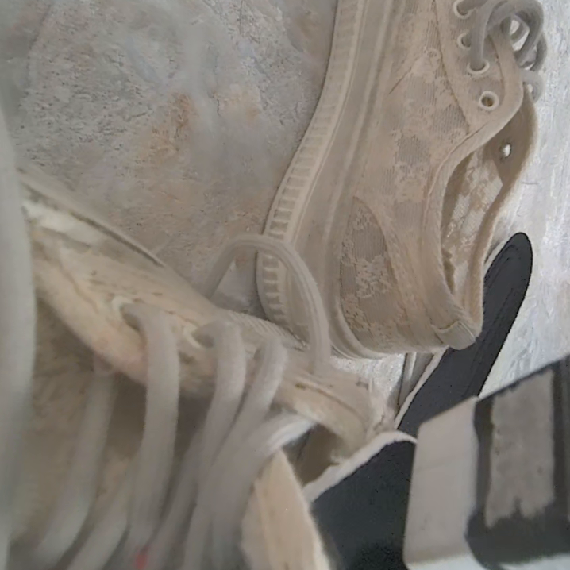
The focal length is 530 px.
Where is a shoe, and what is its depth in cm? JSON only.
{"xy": [415, 147], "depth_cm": 19.9}
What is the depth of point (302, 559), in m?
0.08
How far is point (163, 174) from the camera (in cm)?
19.9
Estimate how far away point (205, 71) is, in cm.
20.6
